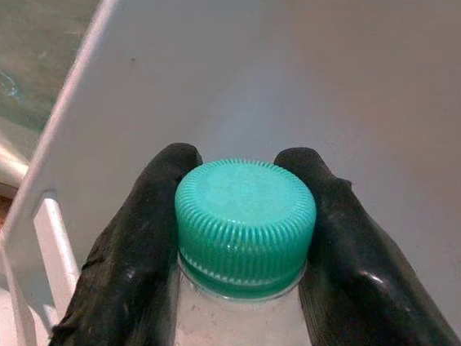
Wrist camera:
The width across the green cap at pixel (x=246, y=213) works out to 2.7 cm.
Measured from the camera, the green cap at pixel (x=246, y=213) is 6.4 cm away.
